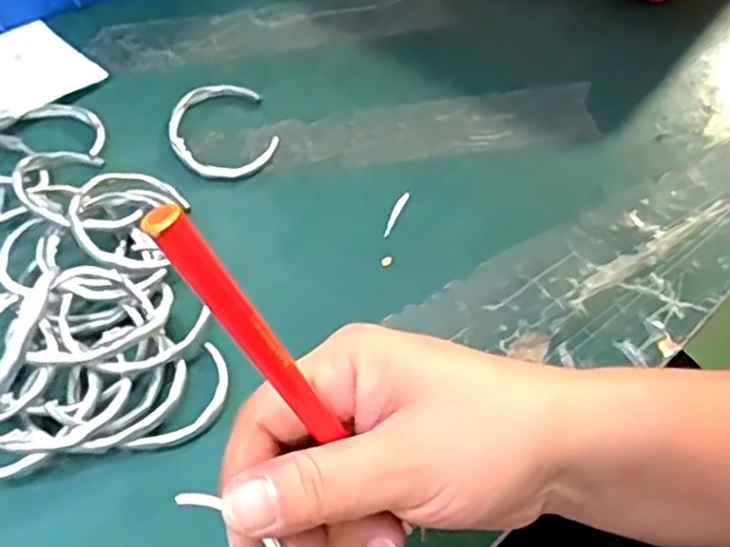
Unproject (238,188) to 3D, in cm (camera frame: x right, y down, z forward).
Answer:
(-6.7, -4.5, 38.3)

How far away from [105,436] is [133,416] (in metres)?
0.013

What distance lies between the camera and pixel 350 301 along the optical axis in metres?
0.350

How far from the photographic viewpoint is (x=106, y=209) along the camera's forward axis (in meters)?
0.366

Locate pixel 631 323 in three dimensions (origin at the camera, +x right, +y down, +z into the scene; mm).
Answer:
(129, 24, 340)

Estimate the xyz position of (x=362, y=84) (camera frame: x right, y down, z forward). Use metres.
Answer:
(-0.001, -0.112, 0.425)

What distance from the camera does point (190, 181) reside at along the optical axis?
15.12 inches

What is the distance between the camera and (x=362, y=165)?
39.2 cm

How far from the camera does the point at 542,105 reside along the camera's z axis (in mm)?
421

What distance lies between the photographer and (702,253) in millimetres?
363

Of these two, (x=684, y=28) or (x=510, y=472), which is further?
(x=684, y=28)

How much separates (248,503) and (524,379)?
91mm

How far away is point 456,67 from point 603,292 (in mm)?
169

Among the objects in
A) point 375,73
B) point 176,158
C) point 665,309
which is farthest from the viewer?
point 375,73

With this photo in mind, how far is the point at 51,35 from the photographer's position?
447mm

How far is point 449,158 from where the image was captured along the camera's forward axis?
0.399 meters

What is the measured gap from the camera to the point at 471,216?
1.244ft

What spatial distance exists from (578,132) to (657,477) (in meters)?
0.241

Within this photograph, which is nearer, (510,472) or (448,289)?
(510,472)

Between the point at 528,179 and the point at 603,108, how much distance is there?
0.073m

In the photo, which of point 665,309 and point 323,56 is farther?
point 323,56

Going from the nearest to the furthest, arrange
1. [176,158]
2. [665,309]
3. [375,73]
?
1. [665,309]
2. [176,158]
3. [375,73]

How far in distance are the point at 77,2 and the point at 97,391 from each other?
270 mm
